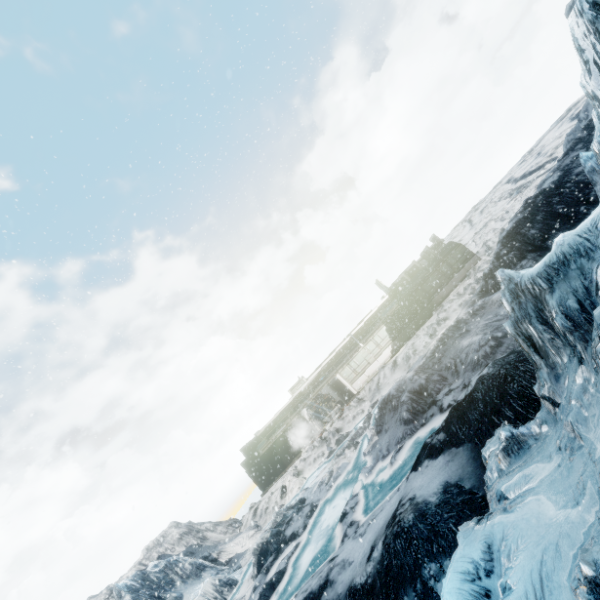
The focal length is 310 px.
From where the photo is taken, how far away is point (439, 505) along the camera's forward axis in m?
7.45

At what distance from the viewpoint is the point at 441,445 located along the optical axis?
9.60 m

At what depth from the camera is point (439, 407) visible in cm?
1343

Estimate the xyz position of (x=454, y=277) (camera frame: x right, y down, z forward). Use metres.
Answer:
(15.40, -2.22, 31.30)

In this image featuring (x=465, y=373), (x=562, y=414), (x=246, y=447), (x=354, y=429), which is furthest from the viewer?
(x=246, y=447)

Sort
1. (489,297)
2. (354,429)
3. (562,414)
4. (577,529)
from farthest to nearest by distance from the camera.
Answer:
(354,429) > (489,297) > (562,414) > (577,529)

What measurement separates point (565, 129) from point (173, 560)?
7050 cm

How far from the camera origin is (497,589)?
15.2ft

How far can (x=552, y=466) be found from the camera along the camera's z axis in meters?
4.92

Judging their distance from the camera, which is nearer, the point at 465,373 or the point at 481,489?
the point at 481,489

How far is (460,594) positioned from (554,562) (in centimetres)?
164

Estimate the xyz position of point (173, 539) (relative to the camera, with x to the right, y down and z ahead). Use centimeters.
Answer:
(-1097, 2073, 2691)

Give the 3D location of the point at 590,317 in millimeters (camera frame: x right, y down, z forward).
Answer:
(3870, 236, 4192)

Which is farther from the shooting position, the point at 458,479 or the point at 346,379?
the point at 346,379

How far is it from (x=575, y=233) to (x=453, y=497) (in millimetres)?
6346

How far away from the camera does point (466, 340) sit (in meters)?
15.2

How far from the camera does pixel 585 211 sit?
16949 mm

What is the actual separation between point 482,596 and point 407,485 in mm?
5566

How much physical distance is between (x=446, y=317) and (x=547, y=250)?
10.5 metres

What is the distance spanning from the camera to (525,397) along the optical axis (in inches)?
310

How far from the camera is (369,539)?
9398 mm

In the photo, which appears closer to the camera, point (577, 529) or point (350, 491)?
point (577, 529)

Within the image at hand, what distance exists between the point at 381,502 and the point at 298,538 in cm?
702
